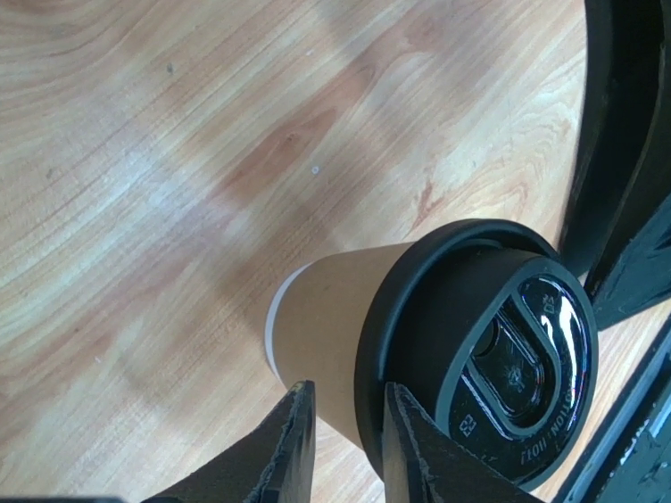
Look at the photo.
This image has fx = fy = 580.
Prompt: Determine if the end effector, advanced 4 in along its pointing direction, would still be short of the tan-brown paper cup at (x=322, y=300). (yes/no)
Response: No.

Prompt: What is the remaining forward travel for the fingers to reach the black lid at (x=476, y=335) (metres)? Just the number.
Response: 0.01

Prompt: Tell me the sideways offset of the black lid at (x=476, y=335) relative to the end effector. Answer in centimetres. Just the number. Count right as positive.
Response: +3

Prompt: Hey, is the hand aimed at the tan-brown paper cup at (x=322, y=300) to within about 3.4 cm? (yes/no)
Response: Yes.

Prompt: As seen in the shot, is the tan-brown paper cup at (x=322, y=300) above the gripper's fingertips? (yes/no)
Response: Yes.

